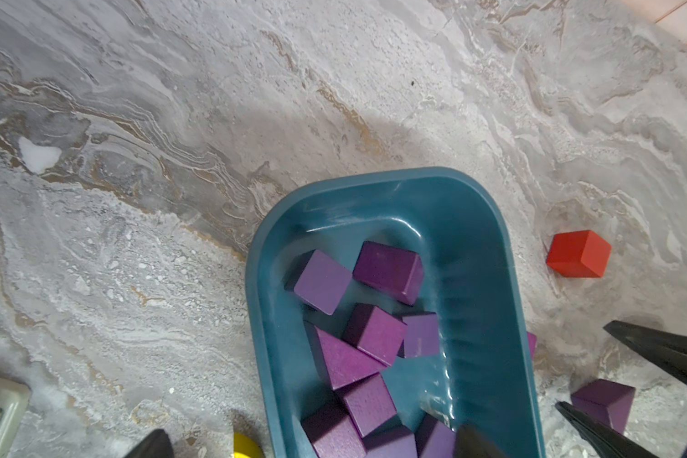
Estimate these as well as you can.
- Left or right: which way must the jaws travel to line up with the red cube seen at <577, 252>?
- Right
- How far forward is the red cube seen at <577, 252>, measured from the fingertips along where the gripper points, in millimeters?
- 174 mm
